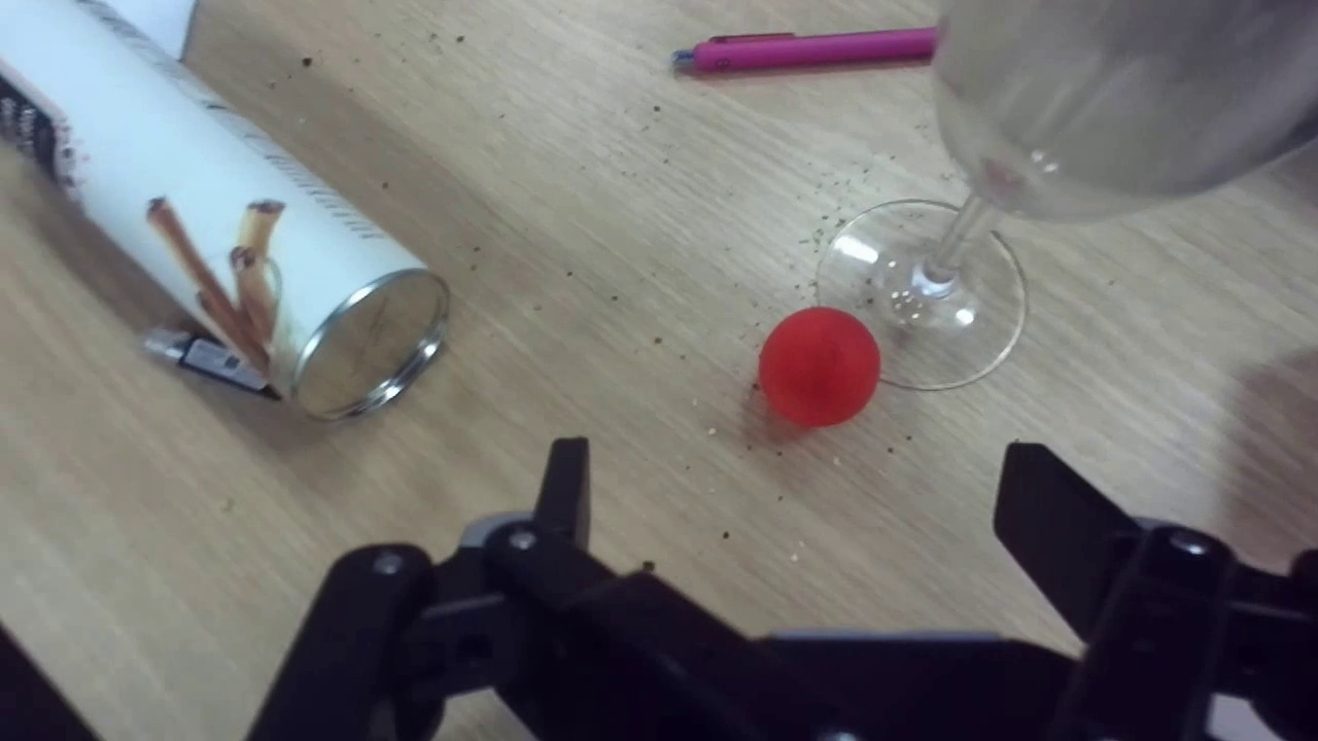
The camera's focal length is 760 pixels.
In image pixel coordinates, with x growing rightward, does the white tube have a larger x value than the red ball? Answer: no
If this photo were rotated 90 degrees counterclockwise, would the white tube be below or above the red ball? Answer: below
